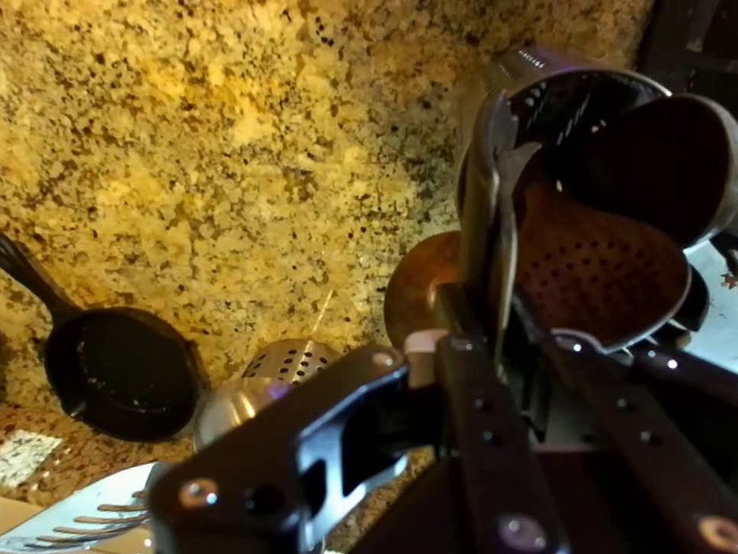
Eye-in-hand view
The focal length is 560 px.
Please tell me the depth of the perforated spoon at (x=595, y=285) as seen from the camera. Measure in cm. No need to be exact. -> The perforated spoon at (x=595, y=285) sits about 23 centimeters away.
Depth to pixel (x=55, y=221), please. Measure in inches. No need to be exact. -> 21 inches from the camera.
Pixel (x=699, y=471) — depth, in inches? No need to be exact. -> Around 3 inches.
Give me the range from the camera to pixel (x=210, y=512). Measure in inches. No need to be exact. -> It's about 3 inches away.
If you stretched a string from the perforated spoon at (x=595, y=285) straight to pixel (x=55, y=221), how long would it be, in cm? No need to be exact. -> It comes to 50 centimeters.
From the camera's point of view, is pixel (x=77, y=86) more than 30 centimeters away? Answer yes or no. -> yes
